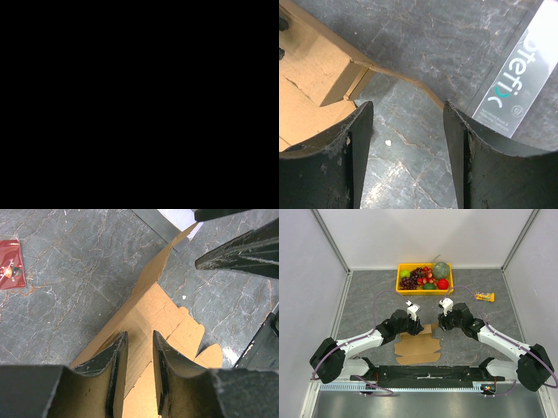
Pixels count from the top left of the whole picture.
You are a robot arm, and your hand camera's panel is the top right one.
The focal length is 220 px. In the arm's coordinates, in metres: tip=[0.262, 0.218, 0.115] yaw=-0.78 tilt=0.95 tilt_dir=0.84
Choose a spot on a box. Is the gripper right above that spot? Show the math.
Box: pixel (286, 87)
Where the gripper would land: (413, 102)
Error right in the picture ≈ -0.155 m
Error up in the picture ≈ 0.020 m
Picture right, in the arm's axes = (cos(yaw), sin(yaw)) = (cos(-0.78), sin(-0.78)) = (0.711, -0.703)
Picture up, in the arm's axes = (-sin(yaw), cos(yaw)) = (0.703, 0.711)
Move = error right · picture right + error up · picture up = -0.155 · (0.711, -0.703) + 0.020 · (0.703, 0.711) = (-0.096, 0.123) m
New position = tip + move = (0.262, 0.218) + (-0.096, 0.123) = (0.166, 0.341) m
Length of the move = √((-0.096)² + 0.123²) = 0.156 m
Lined up (within 0.02 m)? 0.156 ≥ 0.02, so no
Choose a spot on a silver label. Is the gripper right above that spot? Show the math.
Silver label: pixel (527, 75)
Where the gripper would land: (413, 102)
Error right in the picture ≈ 0.113 m
Error up in the picture ≈ 0.027 m
Picture right, in the arm's axes = (cos(yaw), sin(yaw)) = (cos(-0.78), sin(-0.78)) = (0.711, -0.703)
Picture up, in the arm's axes = (-sin(yaw), cos(yaw)) = (0.703, 0.711)
Move = error right · picture right + error up · picture up = 0.113 · (0.711, -0.703) + 0.027 · (0.703, 0.711) = (0.099, -0.060) m
New position = tip + move = (0.262, 0.218) + (0.099, -0.060) = (0.361, 0.158) m
Length of the move = √(0.099² + (-0.060)²) = 0.116 m
Lined up (within 0.02 m)? 0.116 ≥ 0.02, so no
